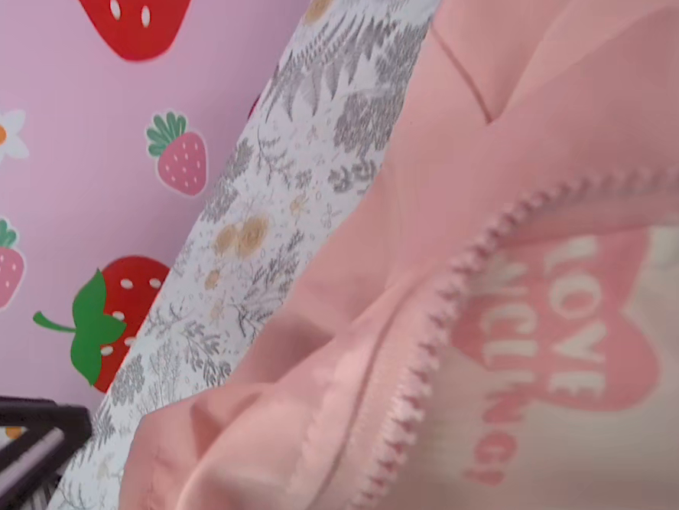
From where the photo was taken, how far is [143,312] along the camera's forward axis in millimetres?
590

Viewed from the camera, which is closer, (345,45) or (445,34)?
(445,34)

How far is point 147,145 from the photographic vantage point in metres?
0.56

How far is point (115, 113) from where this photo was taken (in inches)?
20.75

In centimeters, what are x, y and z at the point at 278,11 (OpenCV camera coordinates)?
(-7.8, -26.0, 62.8)

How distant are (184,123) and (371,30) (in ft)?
0.74

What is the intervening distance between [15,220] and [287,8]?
383 millimetres

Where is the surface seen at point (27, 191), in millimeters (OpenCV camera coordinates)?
(-323, -66, 482)

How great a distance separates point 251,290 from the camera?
1.382ft

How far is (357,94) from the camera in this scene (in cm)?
44.7

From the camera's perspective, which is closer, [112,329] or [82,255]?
[82,255]

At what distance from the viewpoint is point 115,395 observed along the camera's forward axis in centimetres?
49.4

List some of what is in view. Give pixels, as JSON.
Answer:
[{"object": "zipper teeth", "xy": [420, 361]}]

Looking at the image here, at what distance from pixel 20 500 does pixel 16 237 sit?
0.38 meters

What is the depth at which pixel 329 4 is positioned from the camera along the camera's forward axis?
545mm

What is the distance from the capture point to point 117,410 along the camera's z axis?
47.8 centimetres

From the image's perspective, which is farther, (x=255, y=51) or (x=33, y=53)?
(x=255, y=51)

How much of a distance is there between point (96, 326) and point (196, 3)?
0.35 m
